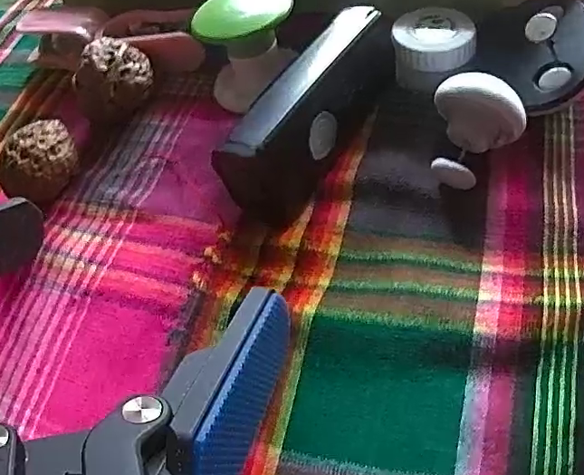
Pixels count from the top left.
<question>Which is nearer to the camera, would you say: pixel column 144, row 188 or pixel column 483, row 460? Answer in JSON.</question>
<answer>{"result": "pixel column 483, row 460"}</answer>
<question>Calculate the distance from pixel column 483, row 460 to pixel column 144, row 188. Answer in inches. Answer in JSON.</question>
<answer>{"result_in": 4.7}</answer>
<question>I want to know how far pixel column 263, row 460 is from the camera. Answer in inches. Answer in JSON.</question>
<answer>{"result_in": 4.5}</answer>
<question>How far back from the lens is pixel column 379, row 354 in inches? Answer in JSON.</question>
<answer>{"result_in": 4.8}</answer>
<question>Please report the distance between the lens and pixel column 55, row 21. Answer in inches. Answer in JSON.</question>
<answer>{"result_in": 8.0}</answer>
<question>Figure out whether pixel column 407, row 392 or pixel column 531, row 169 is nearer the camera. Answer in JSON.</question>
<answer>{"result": "pixel column 407, row 392"}</answer>
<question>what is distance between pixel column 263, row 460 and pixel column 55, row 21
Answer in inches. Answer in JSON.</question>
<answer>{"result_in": 7.2}</answer>
